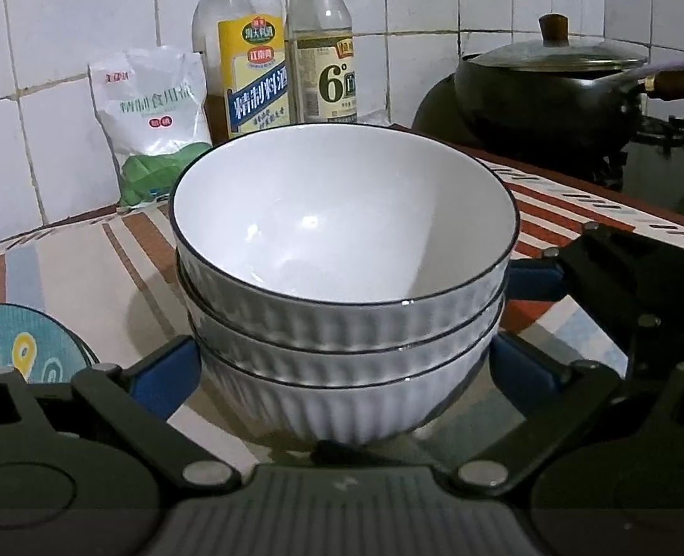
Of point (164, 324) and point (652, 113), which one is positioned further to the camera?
point (652, 113)

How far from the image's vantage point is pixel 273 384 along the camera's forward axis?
0.128m

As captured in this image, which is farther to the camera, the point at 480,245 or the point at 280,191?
the point at 280,191

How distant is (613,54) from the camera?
45.1cm

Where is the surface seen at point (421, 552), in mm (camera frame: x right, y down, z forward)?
(9, 32, 48)

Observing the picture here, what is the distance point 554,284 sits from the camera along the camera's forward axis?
0.599ft

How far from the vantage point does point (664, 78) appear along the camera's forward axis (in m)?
0.378

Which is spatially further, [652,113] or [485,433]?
[652,113]

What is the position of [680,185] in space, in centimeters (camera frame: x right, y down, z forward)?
(48.1, -11.6, 53.0)

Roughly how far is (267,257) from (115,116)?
0.297 meters

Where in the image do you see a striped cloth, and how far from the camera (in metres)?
[577, 210], 0.364 metres

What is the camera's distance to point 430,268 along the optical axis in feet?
0.657

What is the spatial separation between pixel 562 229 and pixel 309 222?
22.8 centimetres

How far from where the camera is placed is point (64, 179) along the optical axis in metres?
0.394

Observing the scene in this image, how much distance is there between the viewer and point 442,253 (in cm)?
19.6

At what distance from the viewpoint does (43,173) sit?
37.7cm

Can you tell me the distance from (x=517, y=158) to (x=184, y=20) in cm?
40.4

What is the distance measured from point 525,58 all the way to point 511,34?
28.5 centimetres
